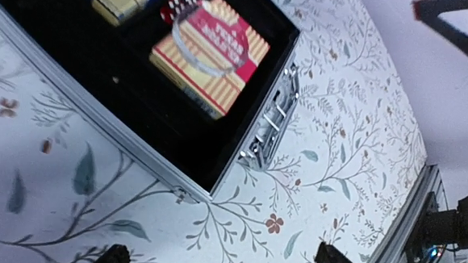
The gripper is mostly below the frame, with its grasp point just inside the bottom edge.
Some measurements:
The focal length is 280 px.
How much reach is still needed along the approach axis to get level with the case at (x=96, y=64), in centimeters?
9.4 centimeters

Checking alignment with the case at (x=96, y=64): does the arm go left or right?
Left

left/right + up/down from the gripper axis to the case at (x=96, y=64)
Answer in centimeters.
Left 7.8 centimeters and up 5.2 centimeters

